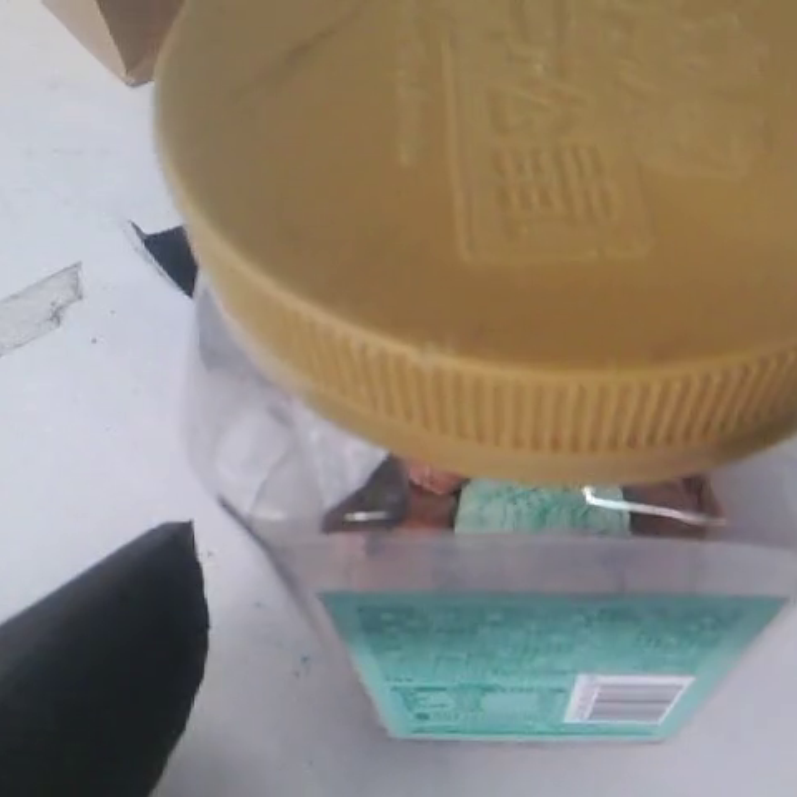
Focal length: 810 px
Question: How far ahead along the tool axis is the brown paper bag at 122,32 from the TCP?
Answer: 199 mm or so.

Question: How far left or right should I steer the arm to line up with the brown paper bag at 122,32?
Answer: 133 mm left, approximately.

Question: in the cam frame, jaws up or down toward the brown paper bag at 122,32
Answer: Head up to aim at the brown paper bag at 122,32.

